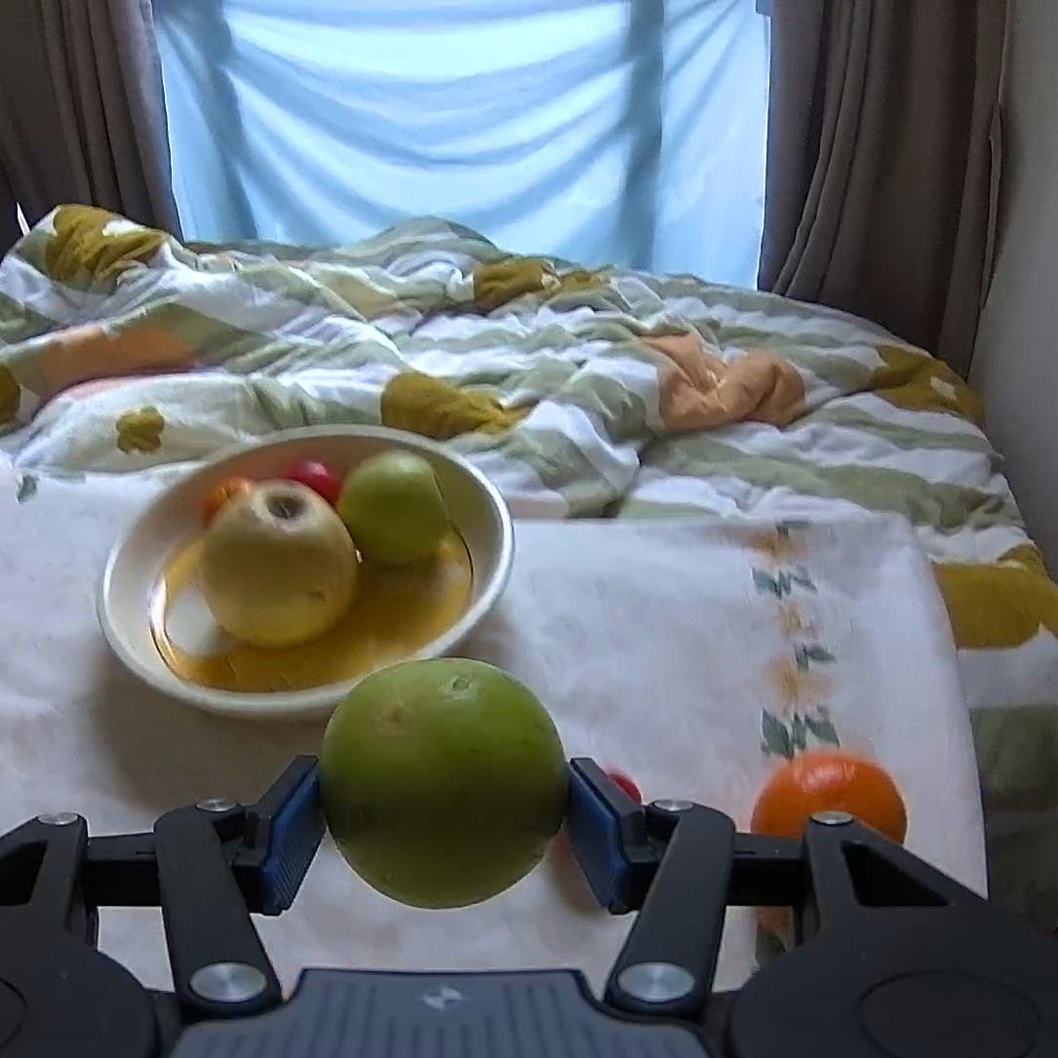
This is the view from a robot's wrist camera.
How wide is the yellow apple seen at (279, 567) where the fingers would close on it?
68 mm
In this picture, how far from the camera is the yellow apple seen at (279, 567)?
288 mm
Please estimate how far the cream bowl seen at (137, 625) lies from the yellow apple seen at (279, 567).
84 mm
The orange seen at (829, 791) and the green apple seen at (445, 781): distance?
167 mm
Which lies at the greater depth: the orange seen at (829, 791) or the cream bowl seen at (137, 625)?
the cream bowl
